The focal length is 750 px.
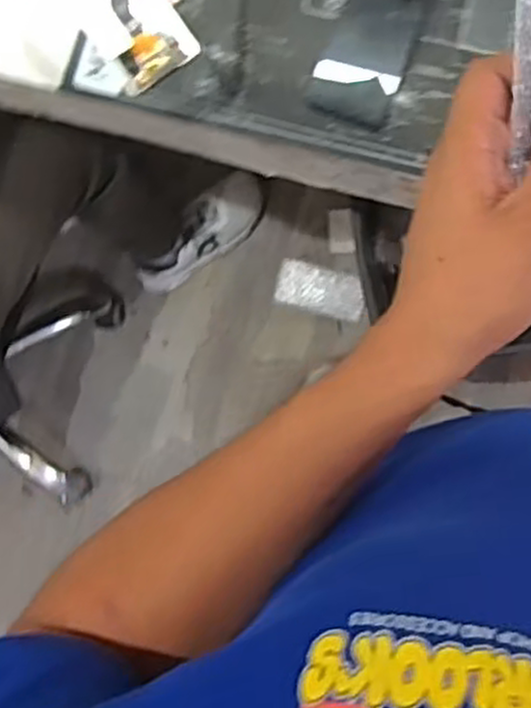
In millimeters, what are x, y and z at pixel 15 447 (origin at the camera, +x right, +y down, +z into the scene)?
(-421, 147, 1373)

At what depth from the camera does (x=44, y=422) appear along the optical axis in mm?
1468

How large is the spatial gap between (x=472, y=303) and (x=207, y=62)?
0.44 m

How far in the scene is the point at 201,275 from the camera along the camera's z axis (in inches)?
56.06

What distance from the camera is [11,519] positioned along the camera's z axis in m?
1.44

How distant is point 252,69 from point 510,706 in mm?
564

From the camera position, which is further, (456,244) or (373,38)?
(373,38)

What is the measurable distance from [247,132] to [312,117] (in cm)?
6.2

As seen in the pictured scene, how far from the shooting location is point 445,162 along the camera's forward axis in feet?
1.03

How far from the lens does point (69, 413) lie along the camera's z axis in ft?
4.83

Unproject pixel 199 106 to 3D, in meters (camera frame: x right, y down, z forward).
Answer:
(-0.058, -0.221, 0.648)

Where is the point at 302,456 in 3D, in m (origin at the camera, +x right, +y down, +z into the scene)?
(0.018, 0.043, 0.348)

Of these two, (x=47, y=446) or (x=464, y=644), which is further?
(x=47, y=446)

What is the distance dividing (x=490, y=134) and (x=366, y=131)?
352mm

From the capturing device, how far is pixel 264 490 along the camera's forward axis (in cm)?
35.4

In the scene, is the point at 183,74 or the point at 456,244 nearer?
the point at 456,244

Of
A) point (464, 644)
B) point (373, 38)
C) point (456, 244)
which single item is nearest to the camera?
point (464, 644)

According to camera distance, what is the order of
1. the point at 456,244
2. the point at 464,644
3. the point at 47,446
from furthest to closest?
the point at 47,446, the point at 456,244, the point at 464,644

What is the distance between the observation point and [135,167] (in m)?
1.01

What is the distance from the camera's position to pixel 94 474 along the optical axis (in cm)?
143.1

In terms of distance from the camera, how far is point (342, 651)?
213 mm

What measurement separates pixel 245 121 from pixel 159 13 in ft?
0.41

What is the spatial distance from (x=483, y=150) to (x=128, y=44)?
17.44 inches
